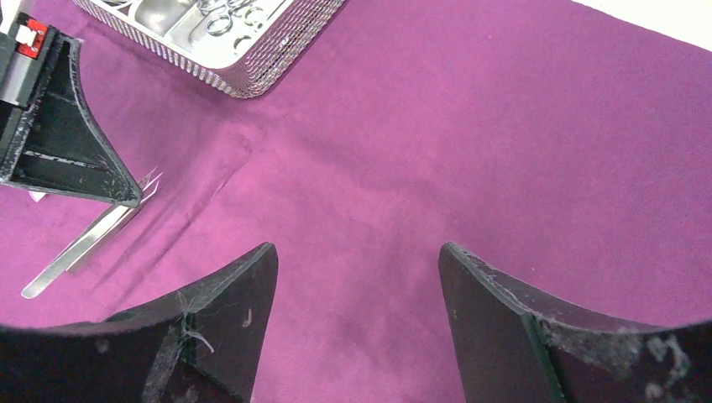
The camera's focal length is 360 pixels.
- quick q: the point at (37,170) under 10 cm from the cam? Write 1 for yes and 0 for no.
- 0
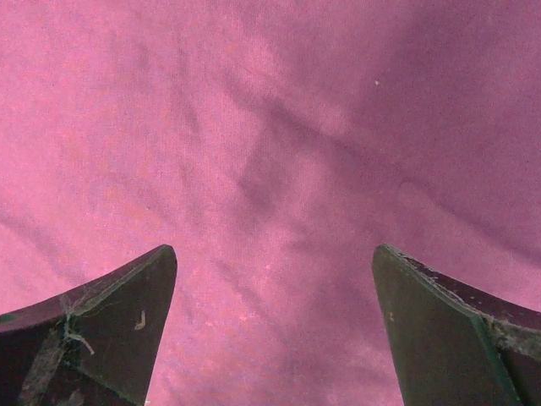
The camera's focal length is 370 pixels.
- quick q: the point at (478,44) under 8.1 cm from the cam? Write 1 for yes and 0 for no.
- 0
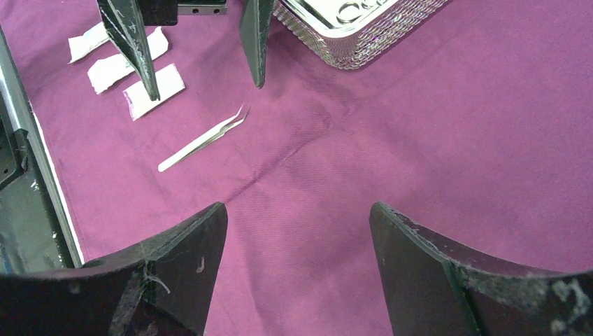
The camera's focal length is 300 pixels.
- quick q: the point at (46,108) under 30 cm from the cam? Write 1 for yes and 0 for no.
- 0
